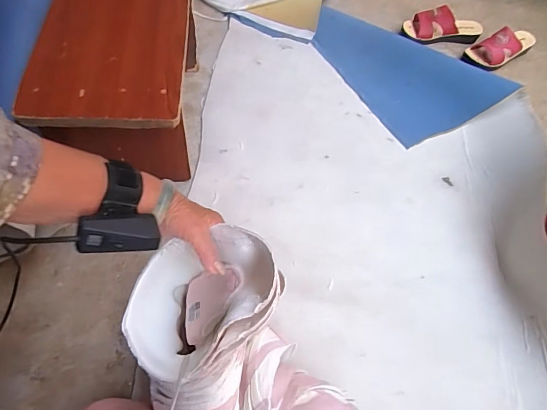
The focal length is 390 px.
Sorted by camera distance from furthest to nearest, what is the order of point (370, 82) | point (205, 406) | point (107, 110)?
point (370, 82), point (107, 110), point (205, 406)

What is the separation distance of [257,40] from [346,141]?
410 mm

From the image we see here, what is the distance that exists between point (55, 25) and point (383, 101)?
73.0cm

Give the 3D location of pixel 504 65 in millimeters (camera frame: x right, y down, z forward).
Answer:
(614, -372, 1044)

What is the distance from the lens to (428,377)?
677 mm

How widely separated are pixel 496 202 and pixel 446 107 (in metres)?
0.265

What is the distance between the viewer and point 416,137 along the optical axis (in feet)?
3.122

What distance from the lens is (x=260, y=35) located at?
1.090m

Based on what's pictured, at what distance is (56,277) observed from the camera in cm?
72.0

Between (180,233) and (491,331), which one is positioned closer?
(180,233)

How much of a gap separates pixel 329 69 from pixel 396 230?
18.57 inches

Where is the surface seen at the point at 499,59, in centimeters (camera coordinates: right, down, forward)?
(59.7, -38.4, 103.8)

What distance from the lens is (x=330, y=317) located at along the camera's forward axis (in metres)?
0.716

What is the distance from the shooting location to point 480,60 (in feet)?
3.435

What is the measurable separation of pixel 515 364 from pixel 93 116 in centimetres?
80.9

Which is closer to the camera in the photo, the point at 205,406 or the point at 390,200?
the point at 205,406

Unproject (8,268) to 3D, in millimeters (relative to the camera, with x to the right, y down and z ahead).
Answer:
(-495, 119, 731)

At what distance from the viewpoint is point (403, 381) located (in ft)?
2.204

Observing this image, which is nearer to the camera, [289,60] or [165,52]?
[165,52]

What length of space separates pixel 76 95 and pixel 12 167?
0.358 m

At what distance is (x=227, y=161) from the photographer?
869 mm

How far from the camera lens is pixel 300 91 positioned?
968 mm

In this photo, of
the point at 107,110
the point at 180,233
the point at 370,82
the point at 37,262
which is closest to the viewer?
the point at 180,233
